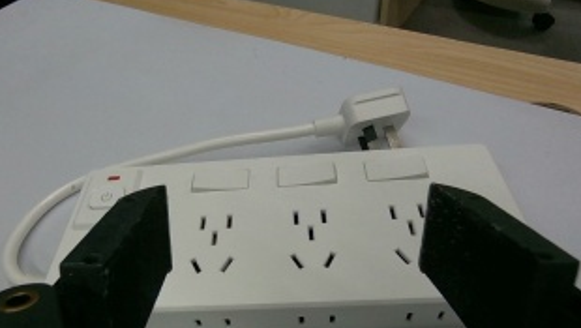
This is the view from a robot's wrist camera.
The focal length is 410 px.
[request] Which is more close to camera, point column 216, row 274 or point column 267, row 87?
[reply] point column 216, row 274
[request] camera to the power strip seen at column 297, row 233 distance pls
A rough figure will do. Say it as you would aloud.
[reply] one hundred eighty-two millimetres
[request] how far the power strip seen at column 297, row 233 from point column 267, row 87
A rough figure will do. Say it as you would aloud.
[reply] one hundred fifty-three millimetres
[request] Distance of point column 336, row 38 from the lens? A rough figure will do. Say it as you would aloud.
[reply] three hundred ninety-one millimetres
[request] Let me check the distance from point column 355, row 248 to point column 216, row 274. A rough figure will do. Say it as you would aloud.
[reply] sixty millimetres
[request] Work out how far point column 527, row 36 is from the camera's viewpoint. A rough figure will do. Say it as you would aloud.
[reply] one thousand four hundred eighty-eight millimetres
